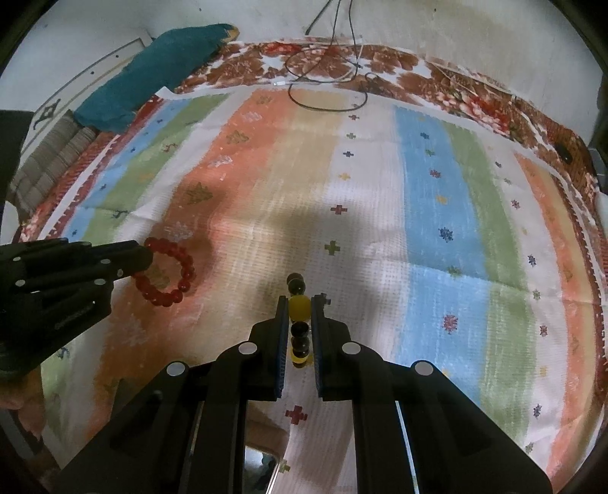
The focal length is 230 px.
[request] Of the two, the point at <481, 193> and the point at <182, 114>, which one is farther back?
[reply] It would be the point at <182, 114>.
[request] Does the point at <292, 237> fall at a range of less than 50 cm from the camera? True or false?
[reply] true
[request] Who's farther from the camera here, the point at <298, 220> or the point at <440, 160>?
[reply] The point at <440, 160>, by depth.
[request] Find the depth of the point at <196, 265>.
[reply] 24.4 cm.
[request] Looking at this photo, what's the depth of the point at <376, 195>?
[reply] The camera is 28.4 cm from the point at <376, 195>.
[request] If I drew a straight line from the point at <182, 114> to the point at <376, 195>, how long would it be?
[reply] Roughly 47.6 cm in a straight line.
